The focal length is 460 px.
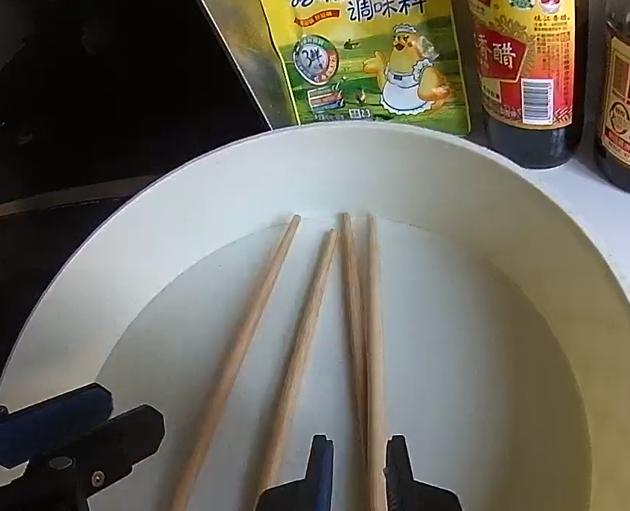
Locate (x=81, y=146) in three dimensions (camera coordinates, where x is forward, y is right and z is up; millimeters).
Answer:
(384, -218, 111)

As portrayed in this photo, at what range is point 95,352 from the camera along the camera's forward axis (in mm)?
248

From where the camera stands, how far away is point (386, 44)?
27.5 cm

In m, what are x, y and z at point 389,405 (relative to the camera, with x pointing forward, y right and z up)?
(0.178, 0.031, -0.061)

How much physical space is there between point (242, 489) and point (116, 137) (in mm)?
307

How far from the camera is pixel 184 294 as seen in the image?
25.8cm

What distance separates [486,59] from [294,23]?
13.6cm

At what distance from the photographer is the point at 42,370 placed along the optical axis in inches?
8.56

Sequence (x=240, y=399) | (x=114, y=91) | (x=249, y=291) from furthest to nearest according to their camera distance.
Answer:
(x=114, y=91)
(x=249, y=291)
(x=240, y=399)

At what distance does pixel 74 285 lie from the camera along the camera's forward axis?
23.2cm

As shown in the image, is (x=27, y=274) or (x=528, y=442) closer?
(x=528, y=442)

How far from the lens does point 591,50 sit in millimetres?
209

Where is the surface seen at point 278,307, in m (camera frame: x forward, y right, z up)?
(0.228, -0.018, -0.026)

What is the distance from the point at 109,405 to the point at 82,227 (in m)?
0.303

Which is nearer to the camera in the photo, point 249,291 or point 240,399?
point 240,399

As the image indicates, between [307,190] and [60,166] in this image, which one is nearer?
[307,190]

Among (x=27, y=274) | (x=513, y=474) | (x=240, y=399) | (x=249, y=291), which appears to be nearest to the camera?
(x=513, y=474)

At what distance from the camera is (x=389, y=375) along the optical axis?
0.186 metres

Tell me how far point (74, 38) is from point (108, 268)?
18.1 centimetres

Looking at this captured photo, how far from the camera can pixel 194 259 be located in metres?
0.269

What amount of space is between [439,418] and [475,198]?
93 millimetres

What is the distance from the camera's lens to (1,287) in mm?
322

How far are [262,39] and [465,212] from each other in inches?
7.62
